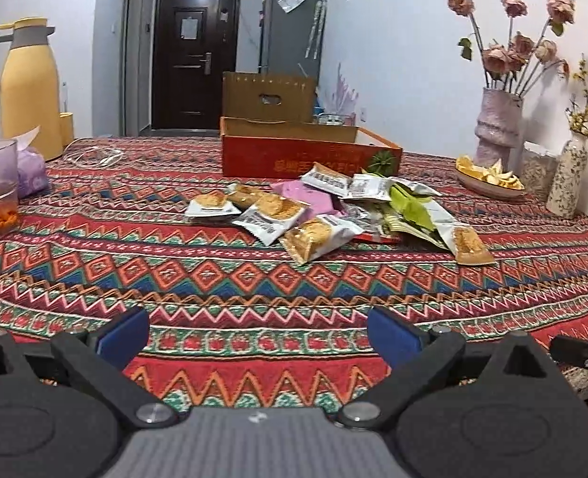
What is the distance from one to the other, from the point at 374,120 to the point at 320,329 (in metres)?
1.917

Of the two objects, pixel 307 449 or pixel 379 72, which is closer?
pixel 307 449

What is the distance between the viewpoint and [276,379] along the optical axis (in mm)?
219

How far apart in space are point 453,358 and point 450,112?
4.632 feet

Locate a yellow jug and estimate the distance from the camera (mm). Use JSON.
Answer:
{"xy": [28, 88], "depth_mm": 497}

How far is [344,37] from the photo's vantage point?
2.378 meters

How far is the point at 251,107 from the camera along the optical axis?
1387mm

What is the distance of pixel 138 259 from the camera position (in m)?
0.323

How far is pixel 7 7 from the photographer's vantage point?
1775 mm

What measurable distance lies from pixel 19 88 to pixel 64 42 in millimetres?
2460

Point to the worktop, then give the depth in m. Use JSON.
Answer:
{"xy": [215, 277], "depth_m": 0.317}

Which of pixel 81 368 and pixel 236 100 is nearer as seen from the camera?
pixel 81 368

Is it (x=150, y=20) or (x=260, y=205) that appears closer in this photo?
(x=260, y=205)

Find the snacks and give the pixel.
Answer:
(324,211)

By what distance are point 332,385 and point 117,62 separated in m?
3.754

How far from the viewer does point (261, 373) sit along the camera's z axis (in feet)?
0.730

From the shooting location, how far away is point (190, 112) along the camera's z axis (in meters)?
4.641

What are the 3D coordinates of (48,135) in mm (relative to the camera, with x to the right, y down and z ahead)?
(-499, -211, 575)

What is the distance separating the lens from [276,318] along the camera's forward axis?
0.276 meters

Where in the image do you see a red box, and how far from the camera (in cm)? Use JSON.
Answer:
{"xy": [262, 154], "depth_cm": 57.6}

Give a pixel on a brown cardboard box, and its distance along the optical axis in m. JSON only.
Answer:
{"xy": [269, 97], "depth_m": 1.396}

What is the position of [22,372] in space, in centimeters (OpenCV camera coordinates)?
(-6.2, 3.2, 6.0)
